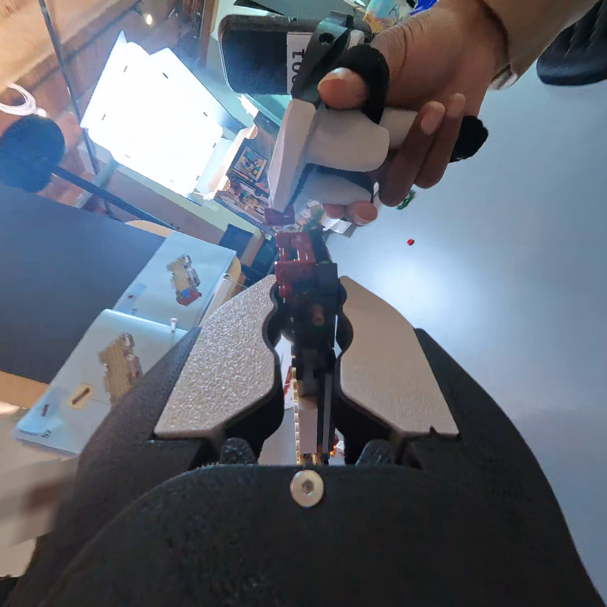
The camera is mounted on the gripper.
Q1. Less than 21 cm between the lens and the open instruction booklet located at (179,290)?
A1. No

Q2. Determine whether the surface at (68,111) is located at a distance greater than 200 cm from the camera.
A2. Yes

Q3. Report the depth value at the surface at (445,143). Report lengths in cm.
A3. Around 17 cm

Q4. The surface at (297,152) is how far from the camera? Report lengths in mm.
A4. Around 138 mm

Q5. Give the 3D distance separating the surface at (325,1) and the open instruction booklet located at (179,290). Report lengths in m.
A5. Around 1.23 m

